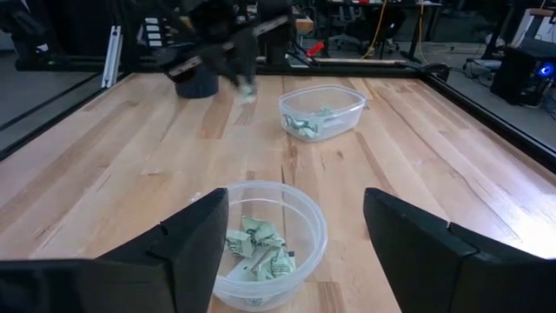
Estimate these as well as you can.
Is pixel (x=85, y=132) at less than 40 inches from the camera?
yep
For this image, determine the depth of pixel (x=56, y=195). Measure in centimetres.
31.0 centimetres
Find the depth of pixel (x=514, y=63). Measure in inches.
106.7 inches
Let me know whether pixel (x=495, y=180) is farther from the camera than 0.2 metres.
yep
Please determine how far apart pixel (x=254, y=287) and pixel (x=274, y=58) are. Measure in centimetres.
60.6 centimetres
